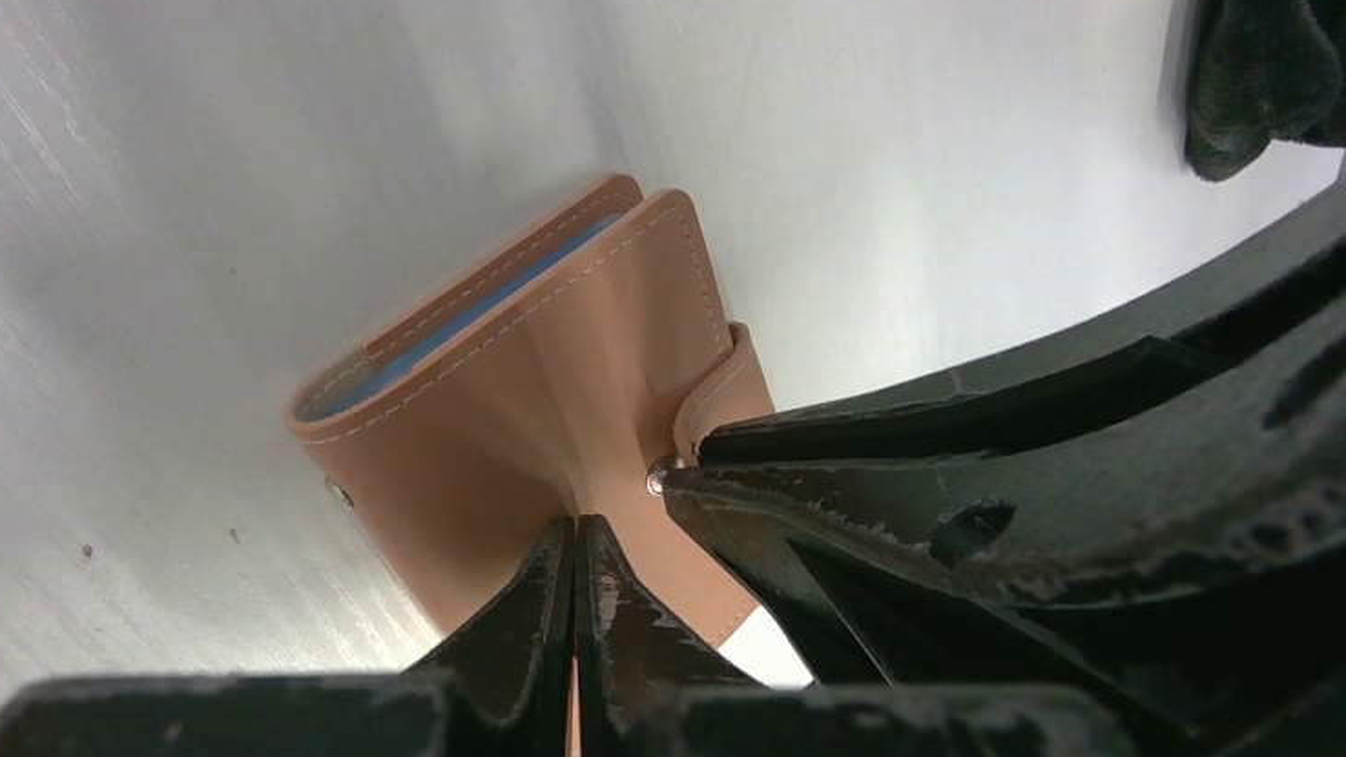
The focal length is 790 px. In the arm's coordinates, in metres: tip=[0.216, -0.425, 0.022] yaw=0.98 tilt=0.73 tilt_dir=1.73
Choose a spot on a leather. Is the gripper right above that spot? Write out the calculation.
Leather: pixel (586, 382)
Where the gripper would land: (531, 493)
Offset right in the picture ≈ 0.002 m
Offset up in the picture ≈ 0.029 m
Picture right, in the arm's axes = (cos(yaw), sin(yaw)) = (cos(0.98), sin(0.98)) = (0.557, 0.830)
Picture up, in the arm's axes = (-sin(yaw), cos(yaw)) = (-0.830, 0.557)
Move = offset right · picture right + offset up · picture up = 0.002 · (0.557, 0.830) + 0.029 · (-0.830, 0.557) = (-0.023, 0.018) m
Target = tip + move = (0.216, -0.425) + (-0.023, 0.018) = (0.193, -0.407) m
Length of the move = √((-0.023)² + 0.018²) = 0.029 m
Lined up (within 0.02 m)? 0.029 ≥ 0.02, so no
